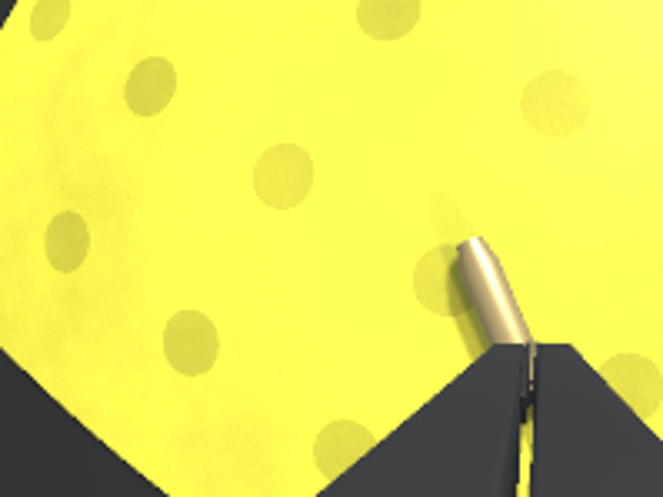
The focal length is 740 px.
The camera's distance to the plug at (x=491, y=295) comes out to 18 cm.
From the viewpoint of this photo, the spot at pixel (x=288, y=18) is 21 cm away.
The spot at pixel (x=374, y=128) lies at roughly 20 cm from the camera.
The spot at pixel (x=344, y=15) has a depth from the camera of 21 cm.
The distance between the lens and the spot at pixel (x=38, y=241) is 23 cm.
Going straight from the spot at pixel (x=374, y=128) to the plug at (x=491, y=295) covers 6 cm.
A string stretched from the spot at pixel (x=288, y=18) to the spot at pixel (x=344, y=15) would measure 2 cm.
